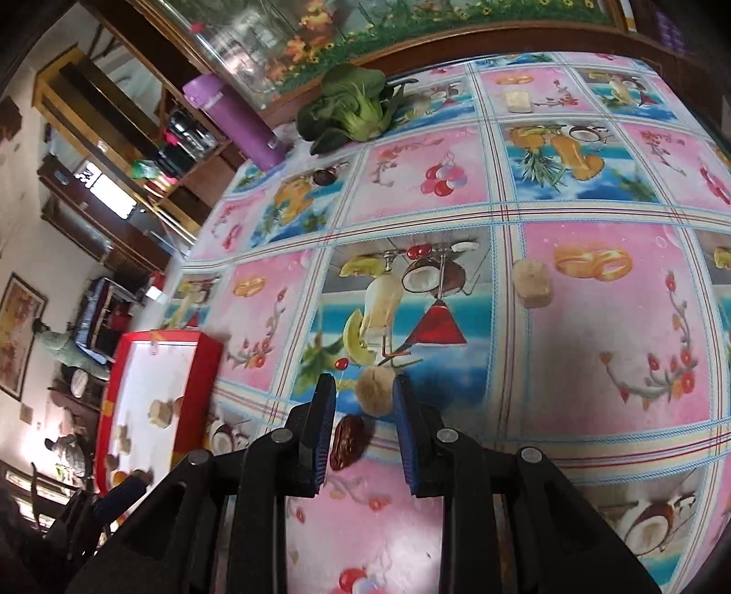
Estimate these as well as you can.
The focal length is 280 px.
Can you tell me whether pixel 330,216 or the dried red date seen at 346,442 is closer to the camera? I'd say the dried red date seen at 346,442.
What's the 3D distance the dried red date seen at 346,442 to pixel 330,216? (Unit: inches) I get 7.8 in.
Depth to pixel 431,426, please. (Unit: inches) Its depth is about 3.4 in.
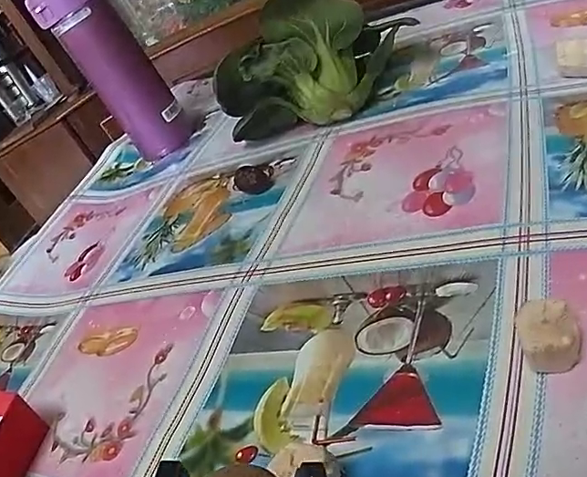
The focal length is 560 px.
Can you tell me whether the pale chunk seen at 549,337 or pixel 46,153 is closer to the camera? I'd say the pale chunk seen at 549,337.
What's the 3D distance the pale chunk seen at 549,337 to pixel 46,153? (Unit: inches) I get 63.8 in.
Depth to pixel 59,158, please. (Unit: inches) Its depth is about 60.9 in.
